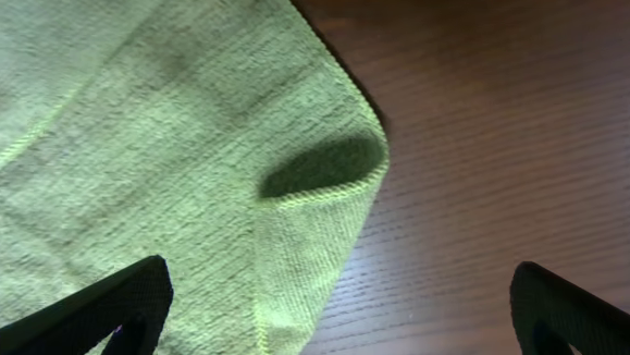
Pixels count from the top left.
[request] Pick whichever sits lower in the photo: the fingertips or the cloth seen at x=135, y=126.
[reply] the fingertips
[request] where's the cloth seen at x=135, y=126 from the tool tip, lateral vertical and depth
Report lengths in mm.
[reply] left: 84 mm, then up: 22 mm, then forward: 66 mm
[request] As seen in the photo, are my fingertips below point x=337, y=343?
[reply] no
